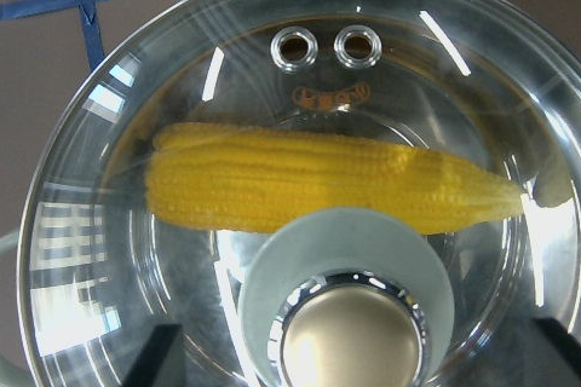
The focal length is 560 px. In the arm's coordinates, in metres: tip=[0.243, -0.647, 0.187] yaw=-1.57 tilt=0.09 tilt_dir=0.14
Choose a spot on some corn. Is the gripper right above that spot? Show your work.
Corn: pixel (216, 177)
Spot straight below the gripper: (351, 332)
Error right in the image ≈ -0.055 m
Error up in the image ≈ 0.036 m
Image right, in the arm's axes = (cos(yaw), sin(yaw)) = (cos(-1.57), sin(-1.57)) = (0.001, -1.000)
Image up, in the arm's axes = (-sin(yaw), cos(yaw)) = (1.000, 0.001)
Move = error right · image right + error up · image up = -0.055 · (0.001, -1.000) + 0.036 · (1.000, 0.001) = (0.036, 0.055) m
New position = tip + move = (0.243, -0.647) + (0.036, 0.055) = (0.279, -0.592) m
Distance to move = √(0.036² + 0.055²) = 0.066 m
Lined up (within 0.02 m)? 0.066 ≥ 0.02, so no
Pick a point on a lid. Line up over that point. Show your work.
Lid: pixel (361, 50)
Spot straight below the gripper: (351, 332)
Error right in the image ≈ 0.009 m
Error up in the image ≈ 0.089 m
Image right, in the arm's axes = (cos(yaw), sin(yaw)) = (cos(-1.57), sin(-1.57)) = (0.001, -1.000)
Image up, in the arm's axes = (-sin(yaw), cos(yaw)) = (1.000, 0.001)
Move = error right · image right + error up · image up = 0.009 · (0.001, -1.000) + 0.089 · (1.000, 0.001) = (0.089, -0.009) m
New position = tip + move = (0.243, -0.647) + (0.089, -0.009) = (0.332, -0.656) m
Distance to move = √(0.089² + (-0.009)²) = 0.089 m
Already lined up (within 0.02 m)? 0.089 ≥ 0.02, so no
